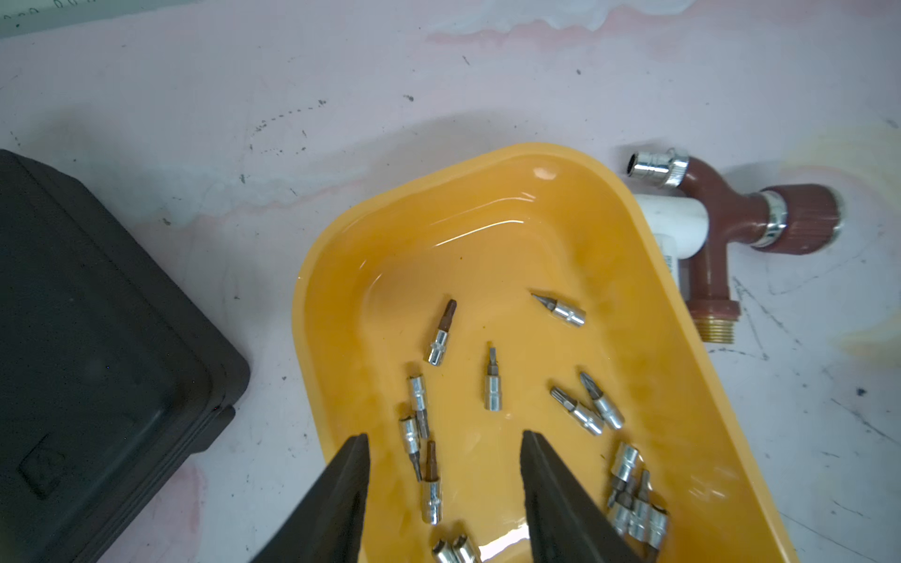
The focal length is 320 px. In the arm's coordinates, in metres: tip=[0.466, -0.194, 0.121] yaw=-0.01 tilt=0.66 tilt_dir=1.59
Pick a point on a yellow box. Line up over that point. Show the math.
Yellow box: pixel (523, 219)
Spot straight below the gripper: (448, 395)
Error right in the picture: about 0.049 m
Error up in the picture: about 0.101 m
Picture right, in the arm's axes = (cos(yaw), sin(yaw)) = (cos(-0.01), sin(-0.01)) = (1.000, -0.010)
Picture up, in the arm's axes = (-sin(yaw), cos(yaw)) = (0.010, 1.000)
Move = error right * picture right + error up * picture up = 0.049 * (1.000, -0.010) + 0.101 * (0.010, 1.000) = (0.050, 0.101) m
Goal = tip + move = (0.466, -0.194) + (0.050, 0.101) = (0.516, -0.093) m
Distance to move = sqrt(0.050^2 + 0.101^2) = 0.113 m
Lined up before the move (within 0.02 m)? 0.113 >= 0.02, so no
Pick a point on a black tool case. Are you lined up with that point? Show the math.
Black tool case: pixel (123, 380)
Spot straight below the gripper: (448, 395)
Error right in the picture: about -0.141 m
Error up in the picture: about 0.016 m
Picture right, in the arm's axes = (cos(yaw), sin(yaw)) = (cos(-0.01), sin(-0.01)) = (1.000, -0.010)
Picture up, in the arm's axes = (-sin(yaw), cos(yaw)) = (0.010, 1.000)
Move = error right * picture right + error up * picture up = -0.141 * (1.000, -0.010) + 0.016 * (0.010, 1.000) = (-0.141, 0.017) m
Goal = tip + move = (0.466, -0.194) + (-0.141, 0.017) = (0.325, -0.177) m
Distance to move = sqrt((-0.141)^2 + 0.017^2) = 0.142 m
Lined up (within 0.02 m)? 0.142 >= 0.02, so no
